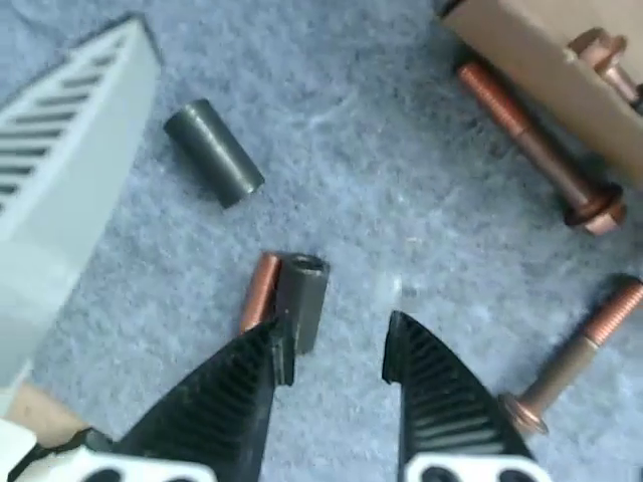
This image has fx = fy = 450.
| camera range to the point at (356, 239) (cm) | 17.1 |
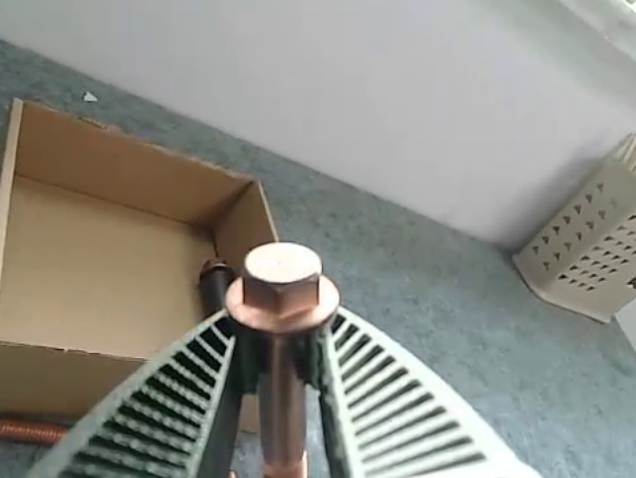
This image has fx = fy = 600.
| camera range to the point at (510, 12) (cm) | 49.8 |
